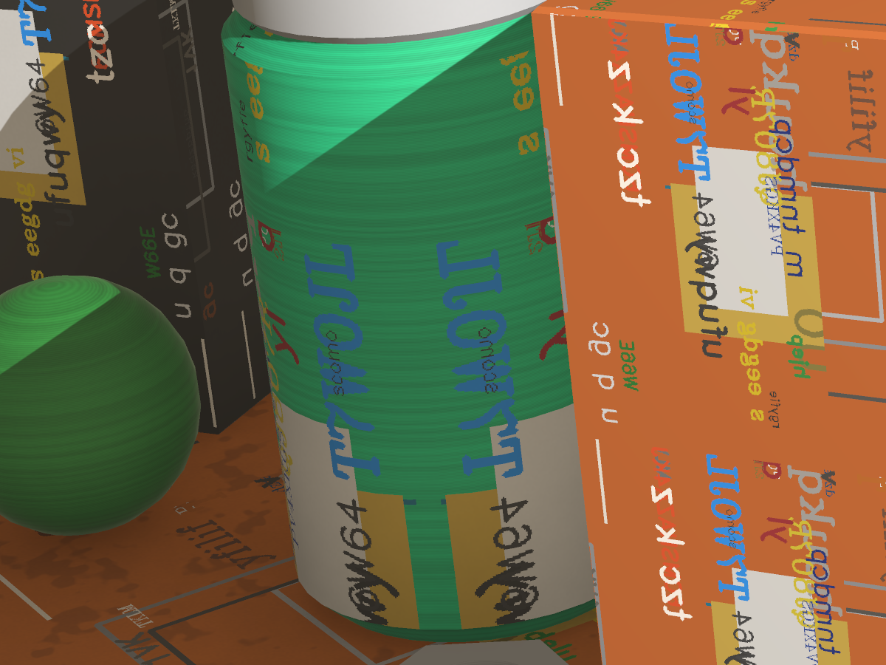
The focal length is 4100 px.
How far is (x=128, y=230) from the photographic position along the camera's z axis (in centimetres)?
93.0

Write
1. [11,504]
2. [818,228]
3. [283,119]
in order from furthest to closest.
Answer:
[11,504] → [283,119] → [818,228]

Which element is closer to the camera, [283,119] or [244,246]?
[283,119]

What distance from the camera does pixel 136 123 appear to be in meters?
0.917

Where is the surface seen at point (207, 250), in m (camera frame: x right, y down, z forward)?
(-0.053, -0.018, 0.930)

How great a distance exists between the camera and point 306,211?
0.799 metres

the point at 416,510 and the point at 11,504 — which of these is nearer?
the point at 416,510

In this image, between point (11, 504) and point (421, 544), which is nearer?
point (421, 544)

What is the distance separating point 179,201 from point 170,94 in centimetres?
2.6

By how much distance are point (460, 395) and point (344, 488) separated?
0.113ft

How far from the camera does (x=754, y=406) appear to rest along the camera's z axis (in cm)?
58.8

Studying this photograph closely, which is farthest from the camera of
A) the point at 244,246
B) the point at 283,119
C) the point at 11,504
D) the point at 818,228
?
the point at 244,246

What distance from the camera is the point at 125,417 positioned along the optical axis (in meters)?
0.871

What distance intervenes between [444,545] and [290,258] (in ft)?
0.214

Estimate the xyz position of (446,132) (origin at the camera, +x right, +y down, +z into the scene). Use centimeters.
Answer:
(0.1, -3.8, 78.4)

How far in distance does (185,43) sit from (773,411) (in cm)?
35.1

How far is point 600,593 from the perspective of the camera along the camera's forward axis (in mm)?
615

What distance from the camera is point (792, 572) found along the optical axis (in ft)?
1.955

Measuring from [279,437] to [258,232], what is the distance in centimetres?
4.8

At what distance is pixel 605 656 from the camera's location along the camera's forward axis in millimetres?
620

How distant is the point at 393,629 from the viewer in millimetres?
831

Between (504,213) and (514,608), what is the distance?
8.4 centimetres

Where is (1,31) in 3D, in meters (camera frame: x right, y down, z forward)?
(-0.099, -0.068, 0.925)
